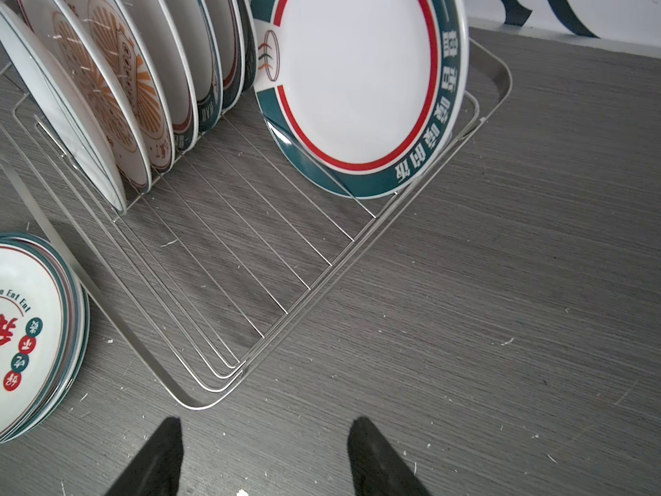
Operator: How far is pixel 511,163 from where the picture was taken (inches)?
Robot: 14.1 in
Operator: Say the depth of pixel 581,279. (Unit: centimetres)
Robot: 33.2 cm
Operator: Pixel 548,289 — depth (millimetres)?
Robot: 328 mm
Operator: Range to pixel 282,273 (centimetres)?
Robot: 31.5 cm
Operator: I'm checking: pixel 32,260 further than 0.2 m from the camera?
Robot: yes
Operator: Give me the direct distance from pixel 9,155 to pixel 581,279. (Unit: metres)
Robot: 0.654 m
